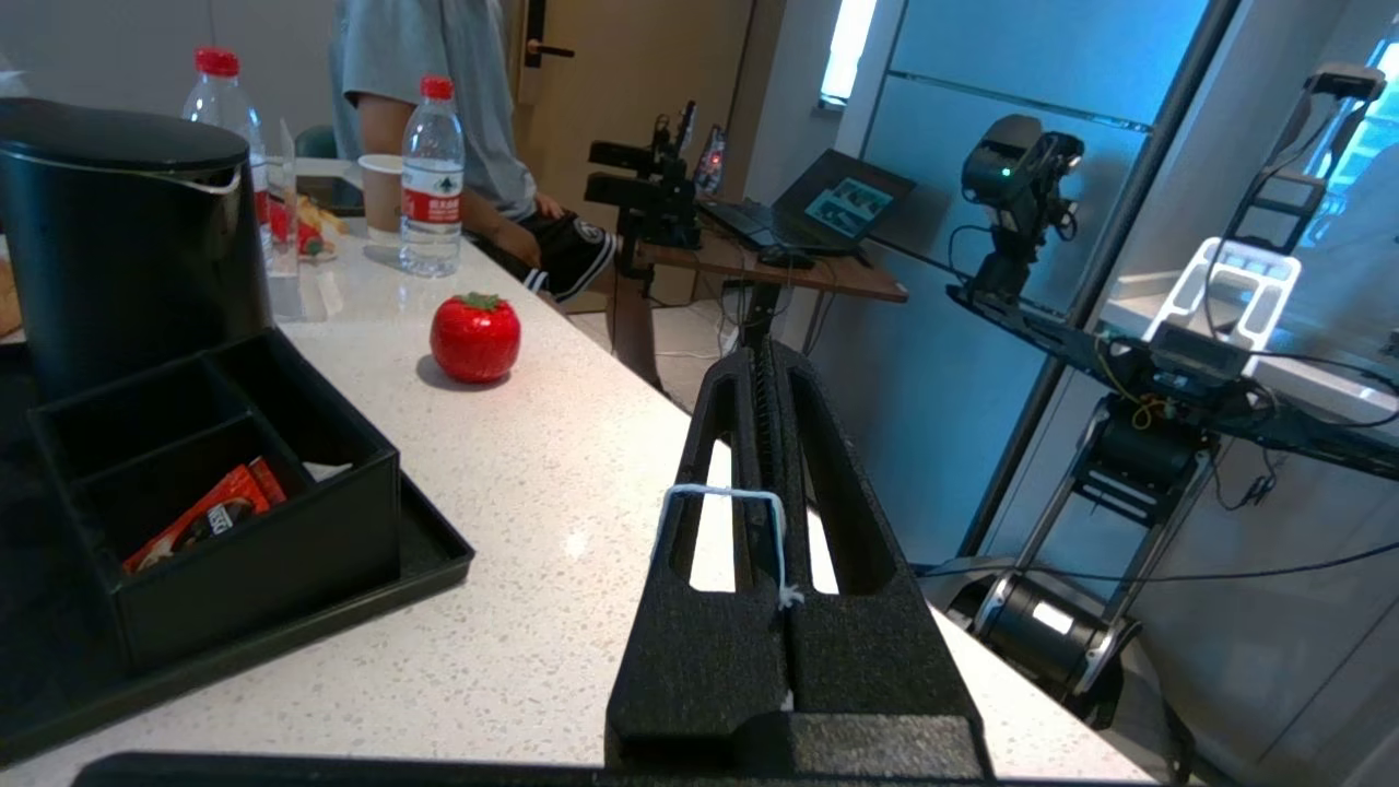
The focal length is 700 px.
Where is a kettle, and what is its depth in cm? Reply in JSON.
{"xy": [128, 220], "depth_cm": 37.8}
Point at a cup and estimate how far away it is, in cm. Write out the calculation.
Pixel: (380, 167)
Endpoints: (379, 154), (379, 244)
Size in pixels = 244 − 154 = 90 px
Physical size ≈ 10.7 cm
Distance from the camera = focal length × physical size ÷ size in pixels = 700 × 10.7 ÷ 90 = 83.2 cm
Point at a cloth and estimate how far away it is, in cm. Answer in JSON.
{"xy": [406, 39], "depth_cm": 114.9}
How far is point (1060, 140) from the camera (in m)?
1.07
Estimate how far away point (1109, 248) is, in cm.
131.7
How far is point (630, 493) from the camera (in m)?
0.50
